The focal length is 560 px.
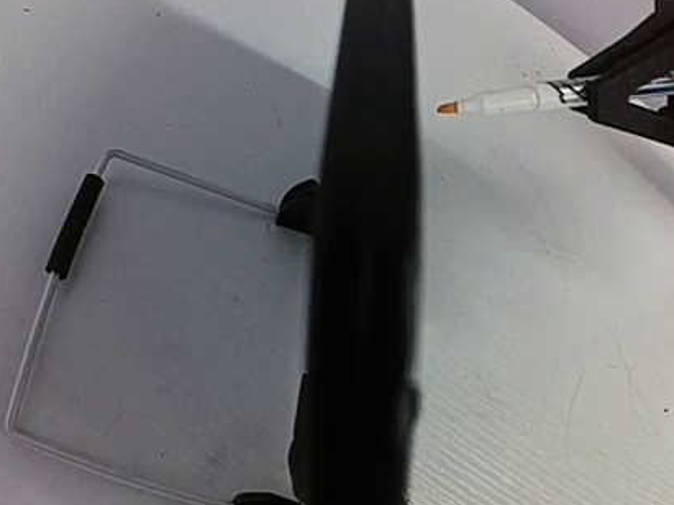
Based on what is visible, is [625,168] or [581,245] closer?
[581,245]

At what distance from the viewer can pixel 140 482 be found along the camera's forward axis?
0.204 metres

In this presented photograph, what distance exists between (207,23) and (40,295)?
23.4 centimetres

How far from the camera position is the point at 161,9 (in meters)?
0.360

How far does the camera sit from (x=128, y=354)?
231 millimetres

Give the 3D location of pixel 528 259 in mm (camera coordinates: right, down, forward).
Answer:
(128, 6, 357)

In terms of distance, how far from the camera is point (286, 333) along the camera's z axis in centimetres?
26.5

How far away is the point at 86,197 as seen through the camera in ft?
0.835

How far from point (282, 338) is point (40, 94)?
0.645 feet

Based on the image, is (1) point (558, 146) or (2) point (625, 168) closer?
(1) point (558, 146)

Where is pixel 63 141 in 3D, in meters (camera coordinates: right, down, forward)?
(-0.149, -0.058, 0.273)

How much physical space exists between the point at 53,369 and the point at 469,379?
0.206m

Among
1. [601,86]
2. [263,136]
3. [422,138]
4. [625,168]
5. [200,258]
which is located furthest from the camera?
[625,168]

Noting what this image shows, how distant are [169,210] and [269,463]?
0.135 meters

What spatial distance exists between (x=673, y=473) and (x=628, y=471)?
0.150 feet

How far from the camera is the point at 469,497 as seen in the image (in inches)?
9.87

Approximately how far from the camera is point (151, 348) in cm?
23.7

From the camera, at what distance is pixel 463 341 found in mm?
301

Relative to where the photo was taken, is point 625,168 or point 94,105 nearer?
point 94,105

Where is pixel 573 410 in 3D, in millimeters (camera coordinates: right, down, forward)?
(138, 95, 302)

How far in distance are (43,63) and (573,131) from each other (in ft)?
1.432

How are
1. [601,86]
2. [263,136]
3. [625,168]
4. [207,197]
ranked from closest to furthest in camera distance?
1. [601,86]
2. [207,197]
3. [263,136]
4. [625,168]

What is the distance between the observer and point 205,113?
32.1cm
